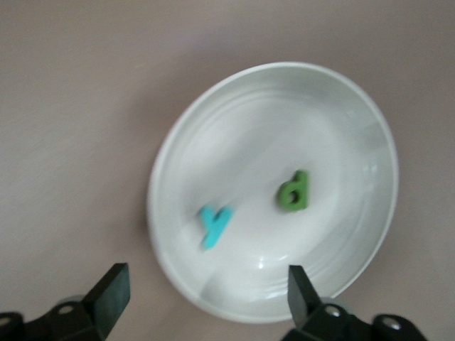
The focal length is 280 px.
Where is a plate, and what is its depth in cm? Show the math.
Pixel: (275, 120)
Edges: (154, 248), (390, 134)
Apparent size = √((390 - 154)² + (248 - 134)²) = 262 px
True size ≈ 19.7 cm
Distance = focal length × true size / apparent size = 280 × 19.7 / 262 = 21.1 cm
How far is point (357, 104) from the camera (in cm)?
20.9
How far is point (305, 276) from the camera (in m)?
0.132
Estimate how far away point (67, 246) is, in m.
0.194
